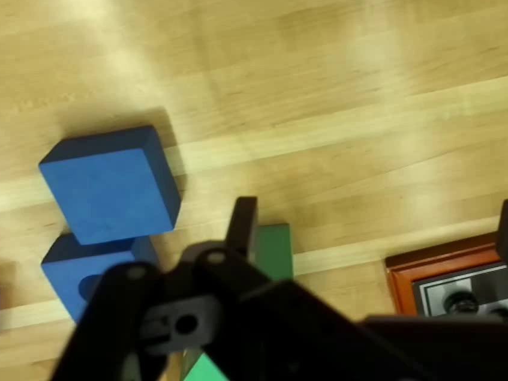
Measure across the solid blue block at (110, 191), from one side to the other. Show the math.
Actual span ≈ 7.9 cm
Opposite edges: (101, 134), (118, 238)
Span in the image = √((118 - 101)² + (238 - 134)²) = 105 px
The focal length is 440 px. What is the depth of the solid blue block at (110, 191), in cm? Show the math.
Distance from the camera = focal length · actual span / span in the image = 440 · 7.9 / 105 = 33.1 cm
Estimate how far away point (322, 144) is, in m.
0.342
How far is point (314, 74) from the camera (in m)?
0.314
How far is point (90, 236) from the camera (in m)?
0.330
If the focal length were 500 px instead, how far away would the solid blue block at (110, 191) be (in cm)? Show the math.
Distance from the camera = focal length · actual span / span in the image = 500 · 7.9 / 105 = 37.6 cm
